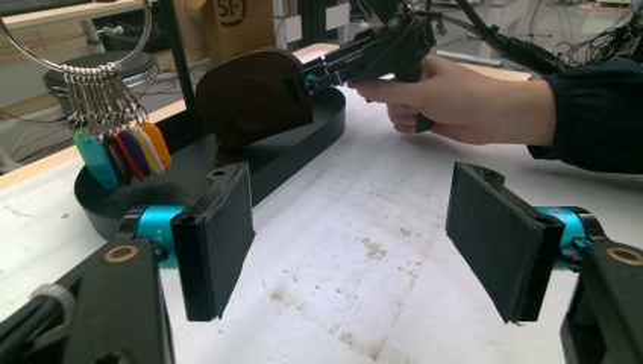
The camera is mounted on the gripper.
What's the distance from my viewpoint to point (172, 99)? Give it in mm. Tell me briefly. The camera sees point (172, 99) at a depth of 2096 millimetres.
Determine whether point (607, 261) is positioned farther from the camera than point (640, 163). no
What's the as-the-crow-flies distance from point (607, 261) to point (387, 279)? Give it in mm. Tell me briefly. Straight-line distance, point (607, 261) to point (387, 279): 163 millimetres.
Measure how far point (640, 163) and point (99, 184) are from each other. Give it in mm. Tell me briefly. The 3D distance between point (640, 163) and point (99, 184) comes to 470 millimetres.
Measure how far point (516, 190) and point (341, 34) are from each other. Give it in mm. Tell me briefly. The 3D distance between point (516, 190) and point (341, 34) comes to 2736 millimetres.
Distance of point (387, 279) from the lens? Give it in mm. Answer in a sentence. Relative to the camera, point (387, 279) sits at a depth of 219 millimetres.
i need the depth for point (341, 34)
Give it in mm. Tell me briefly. Point (341, 34) appears at a camera distance of 2730 millimetres.
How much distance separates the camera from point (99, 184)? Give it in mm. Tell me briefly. By my estimate, point (99, 184) is 292 millimetres from the camera.
